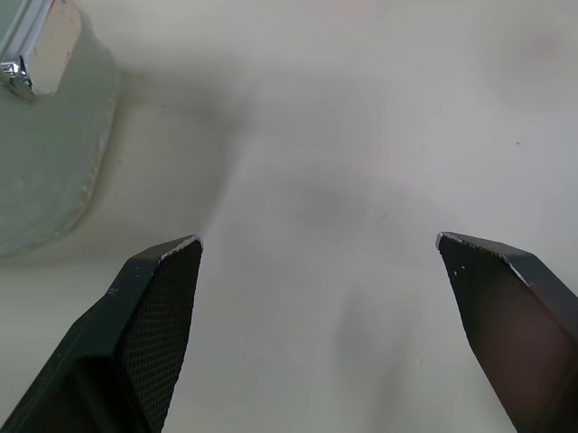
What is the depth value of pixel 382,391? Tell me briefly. I'd estimate 121 millimetres.
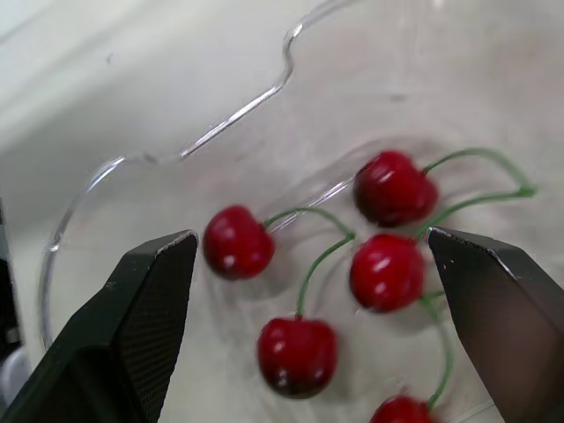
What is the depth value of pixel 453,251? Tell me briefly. I'd estimate 88 millimetres.
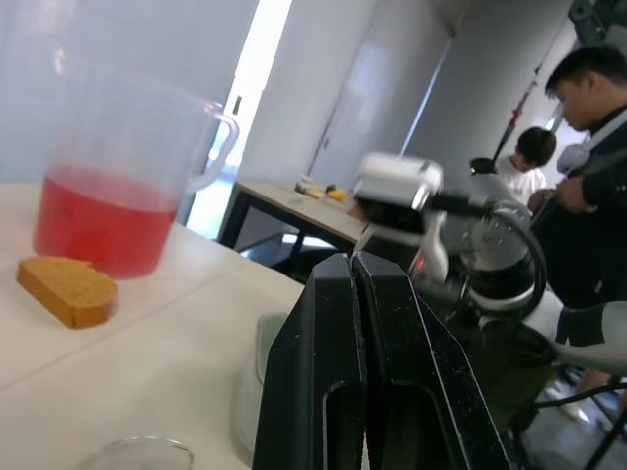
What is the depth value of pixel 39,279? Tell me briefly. I'd estimate 404 millimetres.
